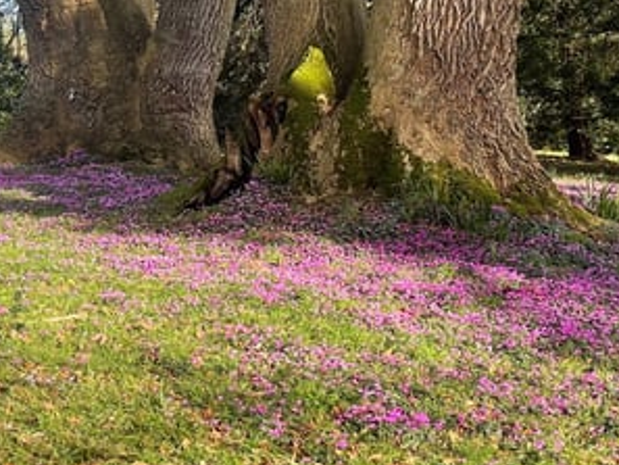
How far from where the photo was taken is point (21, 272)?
572 centimetres

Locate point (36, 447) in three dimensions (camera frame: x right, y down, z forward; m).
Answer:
(-1.01, 0.78, 3.45)

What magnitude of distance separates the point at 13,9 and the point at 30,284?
1835cm

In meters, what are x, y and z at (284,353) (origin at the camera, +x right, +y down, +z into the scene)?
(-0.12, 0.57, 4.41)

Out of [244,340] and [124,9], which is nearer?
[244,340]

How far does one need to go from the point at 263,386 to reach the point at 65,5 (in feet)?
30.8

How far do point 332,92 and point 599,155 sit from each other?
69.0 ft

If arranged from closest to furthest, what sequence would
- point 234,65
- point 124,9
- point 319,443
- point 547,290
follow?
point 319,443 < point 547,290 < point 124,9 < point 234,65

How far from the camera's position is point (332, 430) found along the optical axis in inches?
145

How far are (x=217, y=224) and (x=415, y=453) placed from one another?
151 inches

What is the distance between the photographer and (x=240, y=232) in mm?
6820

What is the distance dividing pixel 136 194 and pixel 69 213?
1.17 meters

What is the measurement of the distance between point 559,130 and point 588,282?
20353 mm

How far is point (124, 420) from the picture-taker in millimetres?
3691

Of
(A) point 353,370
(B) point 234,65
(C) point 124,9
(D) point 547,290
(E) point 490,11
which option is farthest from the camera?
(B) point 234,65

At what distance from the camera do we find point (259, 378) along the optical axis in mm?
4114

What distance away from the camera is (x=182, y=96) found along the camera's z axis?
465 inches

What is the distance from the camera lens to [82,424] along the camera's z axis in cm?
365

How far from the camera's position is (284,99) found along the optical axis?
25.2ft

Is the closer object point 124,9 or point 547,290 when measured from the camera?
point 547,290

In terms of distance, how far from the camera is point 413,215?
6638mm

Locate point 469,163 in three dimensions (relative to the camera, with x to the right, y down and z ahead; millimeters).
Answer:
(1221, -532, 6931)

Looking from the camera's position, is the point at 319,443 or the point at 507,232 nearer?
the point at 319,443
